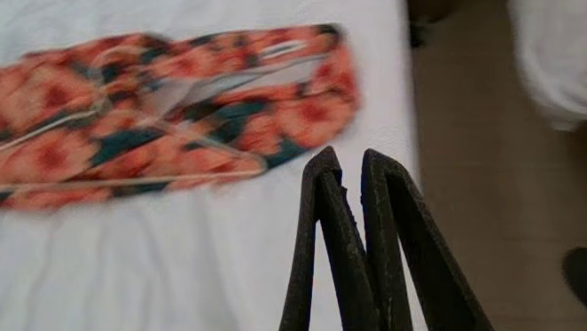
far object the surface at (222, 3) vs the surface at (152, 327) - the surface at (222, 3)
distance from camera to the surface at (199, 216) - 0.672 meters
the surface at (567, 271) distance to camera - 1.196 meters
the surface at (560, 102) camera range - 1.093 meters
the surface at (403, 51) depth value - 0.861 meters
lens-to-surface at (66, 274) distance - 0.636 meters
